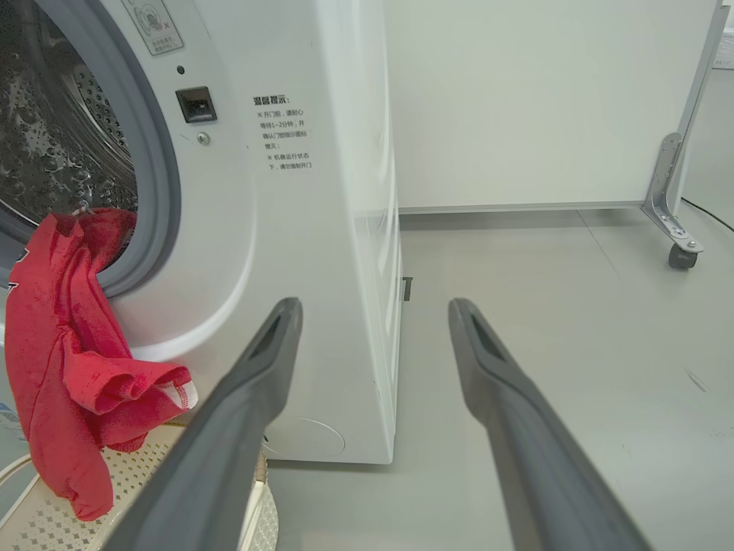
Prompt: Quick one: point (52, 439) or point (262, 195), which is farther out from the camera? Return JSON.
Response: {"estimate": "point (52, 439)"}

Prompt: How far does point (48, 482) sit from point (403, 489), in centimeters? Return JSON.
Response: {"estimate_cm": 37.3}

Prompt: what depth is point (48, 482) at
Answer in centimeters. Return JSON.
Response: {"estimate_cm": 33.1}

Prompt: How far into the scene is point (657, 345), counting from the camera, in centimeters? Return JSON.
Response: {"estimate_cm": 57.1}

Prompt: What is the distance between point (729, 366) and point (262, 195), measured point to point, in centimeters? Return JSON.
Response: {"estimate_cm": 67.8}

Prompt: What depth does the camera see point (729, 366) at, in centimeters? Return JSON.
Response: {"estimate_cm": 52.1}

